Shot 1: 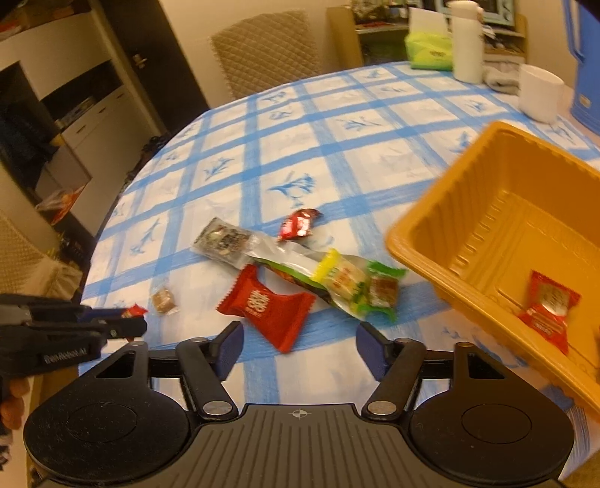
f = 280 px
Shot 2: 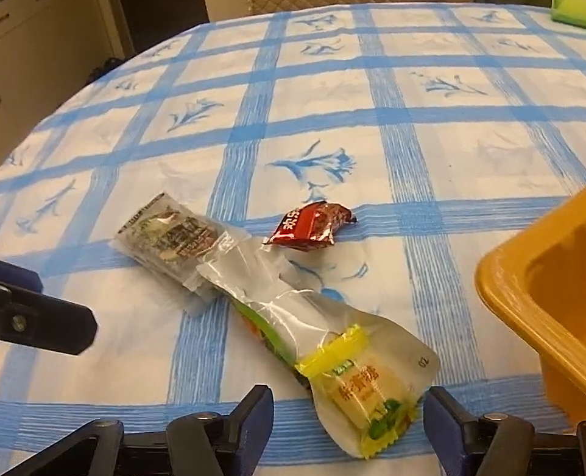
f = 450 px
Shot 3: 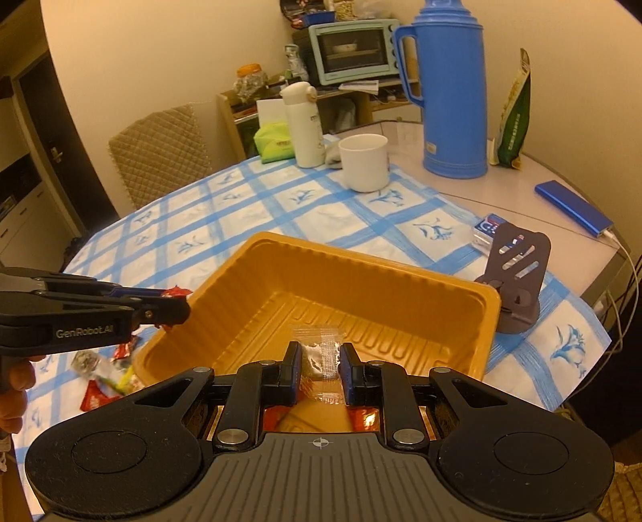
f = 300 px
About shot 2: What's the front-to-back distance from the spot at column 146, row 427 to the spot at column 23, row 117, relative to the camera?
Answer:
Approximately 188.3cm
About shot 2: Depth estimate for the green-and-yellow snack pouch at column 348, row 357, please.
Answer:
Approximately 16.3cm
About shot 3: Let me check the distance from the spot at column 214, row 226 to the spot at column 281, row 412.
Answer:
Approximately 38.4cm
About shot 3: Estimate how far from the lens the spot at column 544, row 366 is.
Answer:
Approximately 22.3cm
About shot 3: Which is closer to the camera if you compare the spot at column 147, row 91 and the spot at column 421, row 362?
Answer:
The spot at column 421, row 362
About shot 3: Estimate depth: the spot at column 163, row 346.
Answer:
Approximately 25.9cm
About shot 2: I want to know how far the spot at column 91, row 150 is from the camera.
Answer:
Approximately 38.6cm
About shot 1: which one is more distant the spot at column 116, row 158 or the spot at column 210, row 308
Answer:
The spot at column 116, row 158
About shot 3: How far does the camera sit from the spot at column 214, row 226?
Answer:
Approximately 51.8cm
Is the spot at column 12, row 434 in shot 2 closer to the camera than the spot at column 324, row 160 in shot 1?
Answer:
Yes
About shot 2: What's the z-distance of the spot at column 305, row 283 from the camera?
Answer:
Approximately 22.3cm
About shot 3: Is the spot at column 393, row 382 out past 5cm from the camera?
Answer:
Yes
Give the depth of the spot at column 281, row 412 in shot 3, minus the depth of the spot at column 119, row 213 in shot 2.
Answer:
-6.1cm
